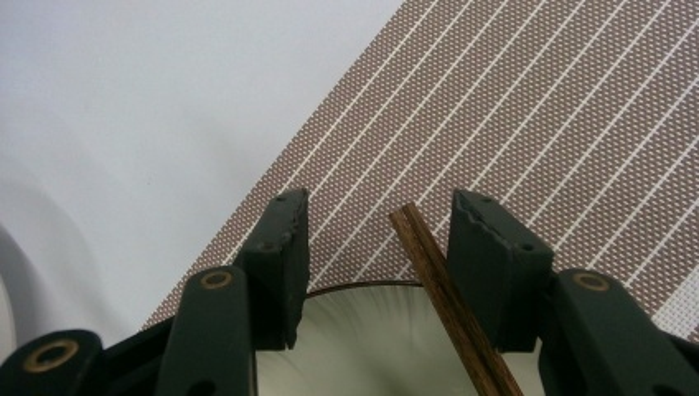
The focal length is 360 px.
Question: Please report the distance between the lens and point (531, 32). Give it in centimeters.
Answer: Approx. 14.9cm

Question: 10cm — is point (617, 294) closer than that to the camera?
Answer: Yes

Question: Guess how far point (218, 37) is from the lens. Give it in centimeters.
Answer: Approx. 18.4cm

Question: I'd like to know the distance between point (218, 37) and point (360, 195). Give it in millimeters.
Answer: Approx. 113mm

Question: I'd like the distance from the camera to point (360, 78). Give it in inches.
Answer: Approx. 6.4in

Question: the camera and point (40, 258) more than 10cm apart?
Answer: Yes

